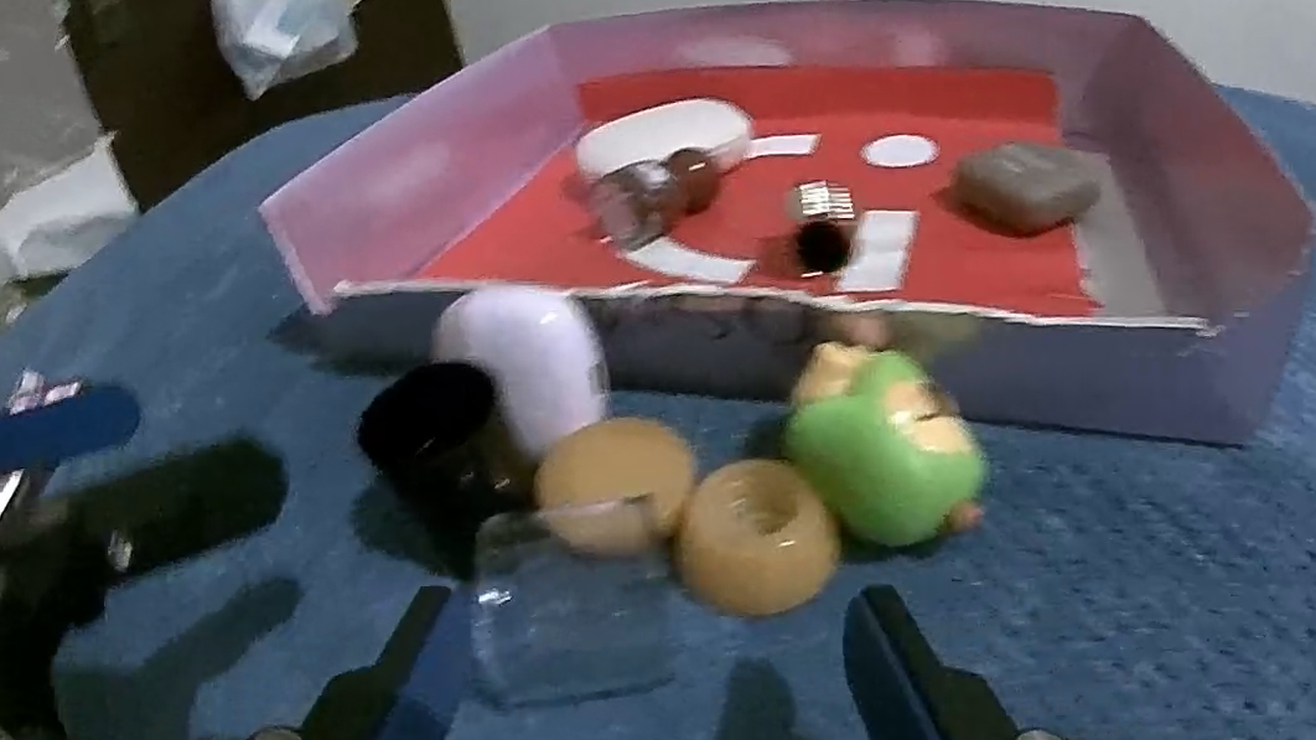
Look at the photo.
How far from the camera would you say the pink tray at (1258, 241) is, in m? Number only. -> 0.155
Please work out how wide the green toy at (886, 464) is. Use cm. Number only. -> 3.5
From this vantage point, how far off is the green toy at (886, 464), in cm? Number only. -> 14.9
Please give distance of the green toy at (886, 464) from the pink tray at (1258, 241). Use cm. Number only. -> 13.1
